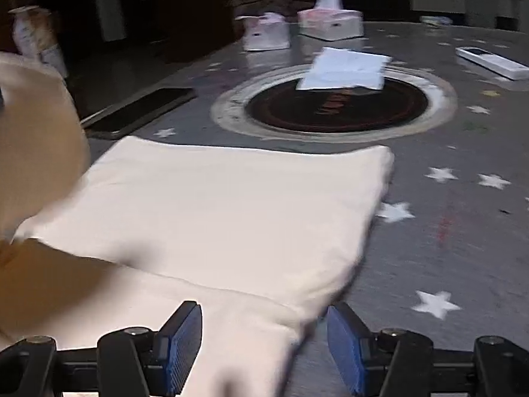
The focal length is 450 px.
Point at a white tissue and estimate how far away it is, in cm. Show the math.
Pixel: (348, 68)
Opposite edges: (307, 68), (385, 68)
Size in pixels = 385 − 307 = 78 px
Real size ≈ 12.0 cm
Depth = focal length × real size / size in pixels = 450 × 12.0 / 78 = 69.2 cm
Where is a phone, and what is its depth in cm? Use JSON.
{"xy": [138, 110], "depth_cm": 58.7}
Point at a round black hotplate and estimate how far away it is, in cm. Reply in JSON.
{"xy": [336, 101], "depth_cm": 56.1}
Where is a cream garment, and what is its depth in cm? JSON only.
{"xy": [228, 208], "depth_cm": 34.5}
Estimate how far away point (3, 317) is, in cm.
24.9
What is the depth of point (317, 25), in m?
0.87
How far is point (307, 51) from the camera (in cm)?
80.2
